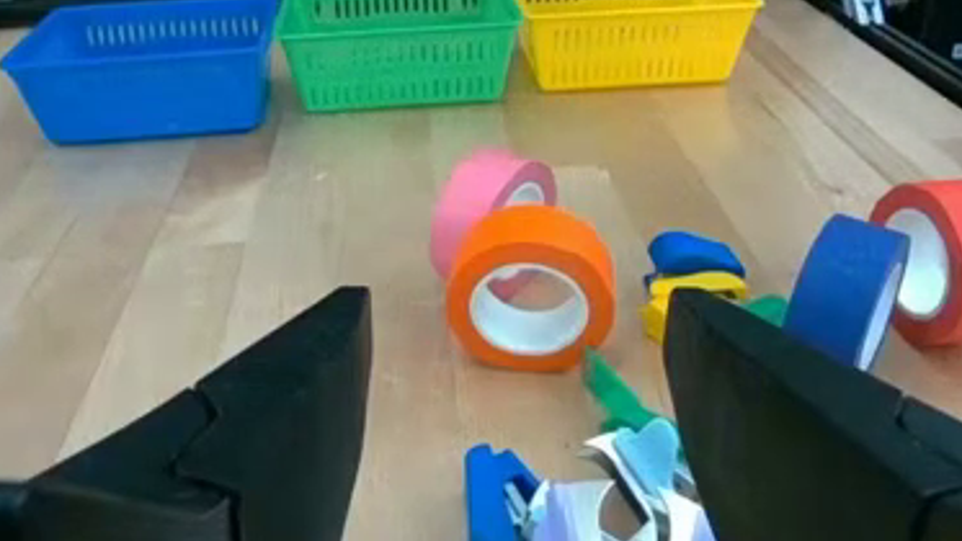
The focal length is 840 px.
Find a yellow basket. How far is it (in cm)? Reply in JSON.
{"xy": [633, 24], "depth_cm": 51.7}
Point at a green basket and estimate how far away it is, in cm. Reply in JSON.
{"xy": [393, 42], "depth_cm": 49.7}
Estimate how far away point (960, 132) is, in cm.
47.5
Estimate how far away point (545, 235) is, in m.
0.289
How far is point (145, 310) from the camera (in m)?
0.360
